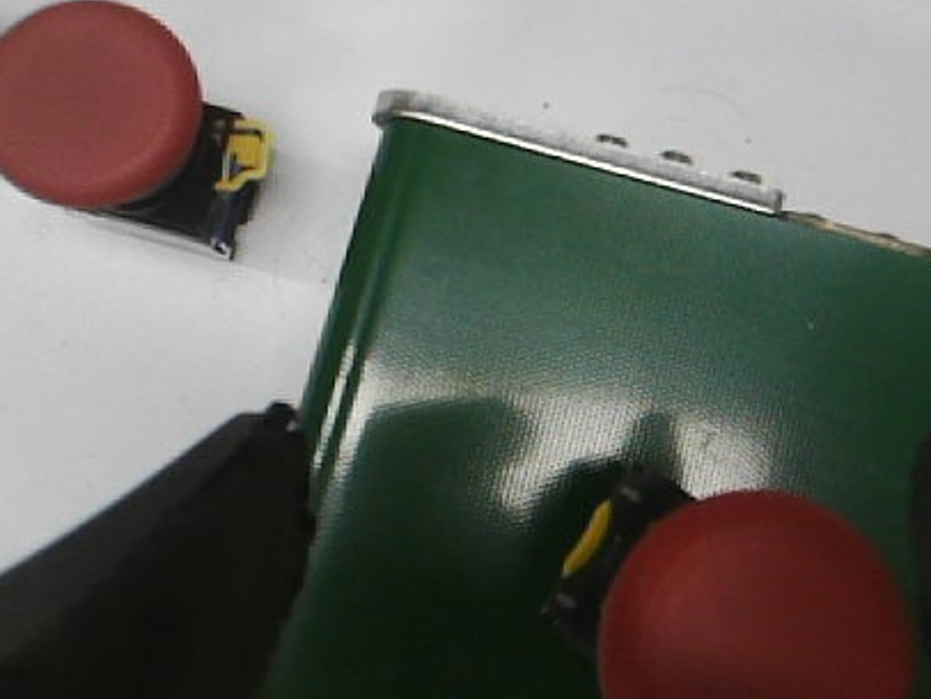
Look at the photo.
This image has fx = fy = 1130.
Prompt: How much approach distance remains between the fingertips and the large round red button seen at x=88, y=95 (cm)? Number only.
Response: 10.4

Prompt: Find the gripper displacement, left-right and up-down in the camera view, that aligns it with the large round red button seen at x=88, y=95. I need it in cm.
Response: left: 9.3 / up: 2.3

